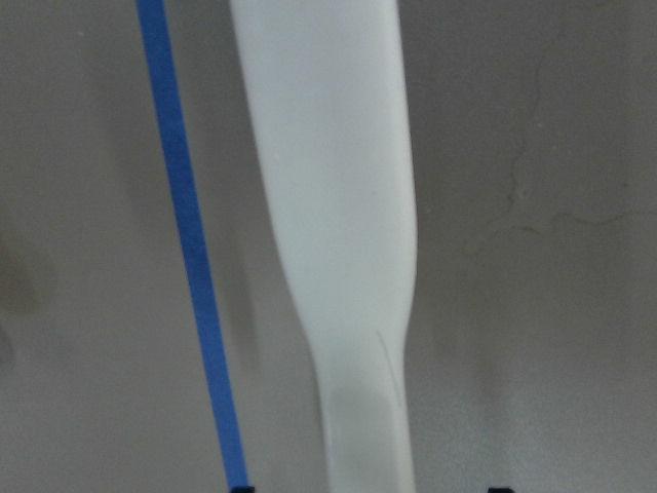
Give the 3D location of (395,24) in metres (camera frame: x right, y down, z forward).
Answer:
(0.018, -0.062, 0.133)

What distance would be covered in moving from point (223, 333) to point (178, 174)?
0.066m

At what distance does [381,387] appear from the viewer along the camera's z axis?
148 mm

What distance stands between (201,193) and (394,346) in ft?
0.300

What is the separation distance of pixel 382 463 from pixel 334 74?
122 millimetres

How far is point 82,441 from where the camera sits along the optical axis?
217 mm

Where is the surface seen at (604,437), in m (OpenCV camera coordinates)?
(0.106, 0.074, 0.182)

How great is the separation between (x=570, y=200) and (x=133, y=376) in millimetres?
186

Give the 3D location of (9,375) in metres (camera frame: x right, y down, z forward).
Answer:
(-0.144, 0.059, 0.213)

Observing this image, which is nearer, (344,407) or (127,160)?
(344,407)

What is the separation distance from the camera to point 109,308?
0.648ft

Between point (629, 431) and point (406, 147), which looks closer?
point (406, 147)

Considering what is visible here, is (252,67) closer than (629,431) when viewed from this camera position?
Yes

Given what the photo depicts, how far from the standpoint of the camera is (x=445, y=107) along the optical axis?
0.527 ft

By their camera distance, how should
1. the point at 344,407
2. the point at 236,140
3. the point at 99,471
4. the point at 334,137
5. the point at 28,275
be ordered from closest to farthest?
the point at 334,137 → the point at 344,407 → the point at 236,140 → the point at 28,275 → the point at 99,471

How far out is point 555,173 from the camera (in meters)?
0.161

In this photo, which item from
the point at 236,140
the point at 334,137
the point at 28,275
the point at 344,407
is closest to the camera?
the point at 334,137

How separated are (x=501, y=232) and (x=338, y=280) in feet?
0.221

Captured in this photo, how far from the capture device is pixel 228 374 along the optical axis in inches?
7.78

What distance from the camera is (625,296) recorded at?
0.168m

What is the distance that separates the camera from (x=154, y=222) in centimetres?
18.5

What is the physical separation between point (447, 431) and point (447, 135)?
0.116m

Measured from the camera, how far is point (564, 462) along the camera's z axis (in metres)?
0.187
